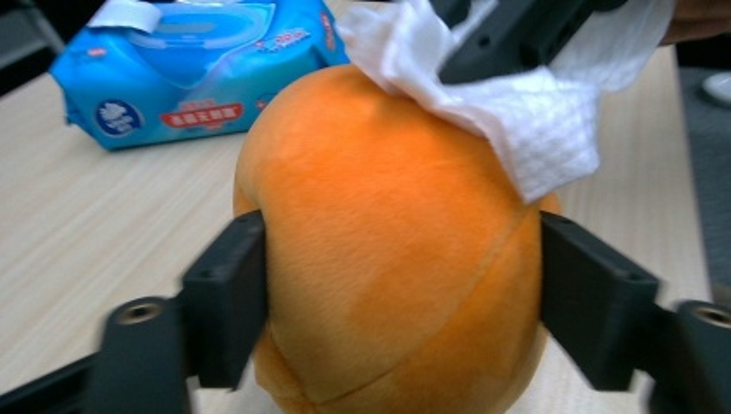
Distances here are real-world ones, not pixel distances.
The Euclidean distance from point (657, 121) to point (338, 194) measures 28.3 cm.
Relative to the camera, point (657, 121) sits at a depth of 25.8 cm.
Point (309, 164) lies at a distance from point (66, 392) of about 5.6 cm.
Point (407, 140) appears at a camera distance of 7.7 cm.
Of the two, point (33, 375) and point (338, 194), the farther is point (33, 375).
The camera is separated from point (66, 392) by 5.9 cm.
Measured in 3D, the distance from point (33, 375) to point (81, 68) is 19.6 cm.
